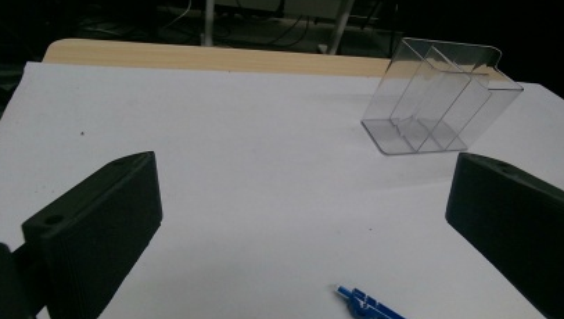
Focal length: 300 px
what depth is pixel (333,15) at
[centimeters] I'd say 166.8 cm.
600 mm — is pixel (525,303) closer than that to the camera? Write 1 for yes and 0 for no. 1
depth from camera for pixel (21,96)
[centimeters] Roughly 26.6 cm.
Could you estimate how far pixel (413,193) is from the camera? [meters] Close to 0.285 m.
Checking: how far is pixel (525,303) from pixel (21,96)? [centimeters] Roughly 45.1 cm.
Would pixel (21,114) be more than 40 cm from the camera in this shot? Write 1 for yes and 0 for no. 0
